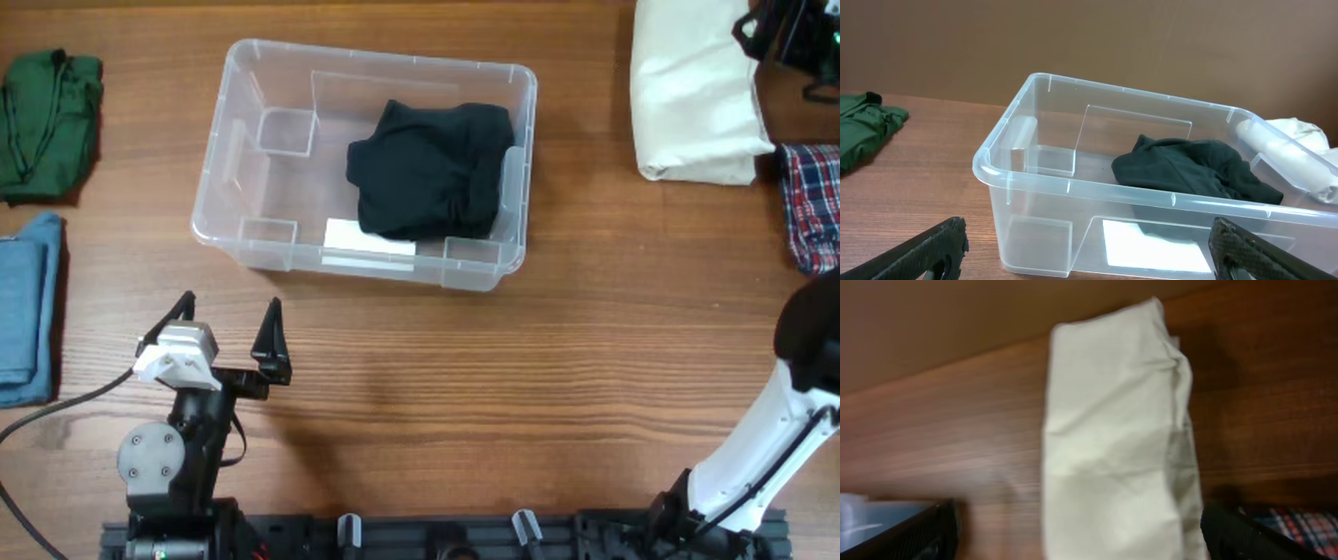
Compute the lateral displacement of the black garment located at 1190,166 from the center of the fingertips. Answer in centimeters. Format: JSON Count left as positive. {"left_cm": -14.5}
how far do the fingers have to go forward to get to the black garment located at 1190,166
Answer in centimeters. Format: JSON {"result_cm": 24.2}
